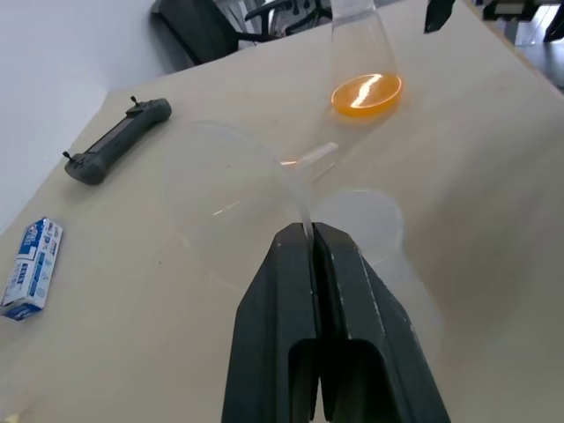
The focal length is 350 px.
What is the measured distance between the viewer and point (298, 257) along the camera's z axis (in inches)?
2.81

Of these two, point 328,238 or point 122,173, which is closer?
point 328,238

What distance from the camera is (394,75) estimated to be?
477 millimetres

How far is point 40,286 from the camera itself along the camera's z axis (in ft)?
1.390

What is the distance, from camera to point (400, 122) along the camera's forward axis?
0.414 m

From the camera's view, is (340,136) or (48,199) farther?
(48,199)

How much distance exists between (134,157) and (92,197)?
0.099 metres

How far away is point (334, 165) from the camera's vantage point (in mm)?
402

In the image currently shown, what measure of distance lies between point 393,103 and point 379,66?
90 millimetres

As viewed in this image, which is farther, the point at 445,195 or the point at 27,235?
the point at 27,235

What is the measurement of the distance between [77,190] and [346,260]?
632mm

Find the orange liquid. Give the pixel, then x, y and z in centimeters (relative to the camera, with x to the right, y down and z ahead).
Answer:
(366, 92), at (11.7, -16.4, 47.0)

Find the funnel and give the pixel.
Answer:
(231, 189)

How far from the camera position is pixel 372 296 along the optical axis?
2.55 inches

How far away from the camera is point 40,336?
1.243 ft

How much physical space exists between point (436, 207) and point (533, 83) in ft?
0.711

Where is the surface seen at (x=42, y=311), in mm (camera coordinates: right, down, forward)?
(-279, 117, 406)

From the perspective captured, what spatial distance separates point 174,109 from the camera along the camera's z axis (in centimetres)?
69.4

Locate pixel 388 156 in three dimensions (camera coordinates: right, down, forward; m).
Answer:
(0.119, -0.062, 0.381)
